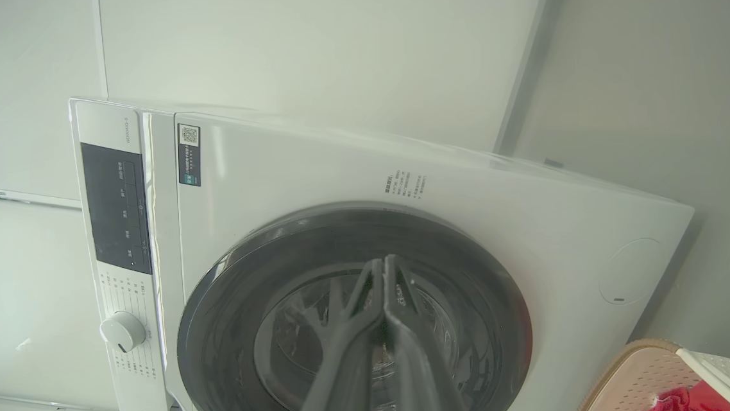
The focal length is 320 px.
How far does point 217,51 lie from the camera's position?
0.77m

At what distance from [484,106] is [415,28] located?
255mm

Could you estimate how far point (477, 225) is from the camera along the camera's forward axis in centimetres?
36.4

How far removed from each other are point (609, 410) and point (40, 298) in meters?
1.34

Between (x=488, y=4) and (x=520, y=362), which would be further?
(x=488, y=4)

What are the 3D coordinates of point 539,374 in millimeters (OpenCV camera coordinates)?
(257, 248, 430)

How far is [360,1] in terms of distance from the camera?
0.76 m

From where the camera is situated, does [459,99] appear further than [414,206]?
Yes

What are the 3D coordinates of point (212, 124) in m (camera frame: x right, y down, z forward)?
(-0.146, -0.077, 0.320)

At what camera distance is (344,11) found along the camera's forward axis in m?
0.76

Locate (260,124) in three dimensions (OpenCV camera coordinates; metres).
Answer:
(-0.105, -0.081, 0.333)

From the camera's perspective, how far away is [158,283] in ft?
1.19

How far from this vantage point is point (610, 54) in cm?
60.9

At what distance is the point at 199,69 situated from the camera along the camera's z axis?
77.9 centimetres

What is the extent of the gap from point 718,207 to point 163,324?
71.7cm

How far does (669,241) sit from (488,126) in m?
0.54

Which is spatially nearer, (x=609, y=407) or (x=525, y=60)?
(x=609, y=407)

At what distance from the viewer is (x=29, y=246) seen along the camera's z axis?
85.3 cm

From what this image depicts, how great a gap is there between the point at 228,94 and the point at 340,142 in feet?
1.92

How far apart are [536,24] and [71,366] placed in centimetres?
163.1

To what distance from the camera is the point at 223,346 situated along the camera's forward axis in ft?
1.26
